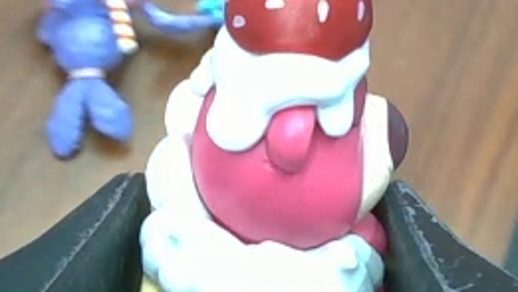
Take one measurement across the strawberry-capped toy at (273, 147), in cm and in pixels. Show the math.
True span: about 3.7 cm
Edge pixels: (166, 137), (399, 160)
Apparent span = sqrt((399 - 166)^2 + (160 - 137)^2) = 234 px
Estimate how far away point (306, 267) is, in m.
0.112
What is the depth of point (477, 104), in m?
0.407
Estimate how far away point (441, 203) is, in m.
0.372
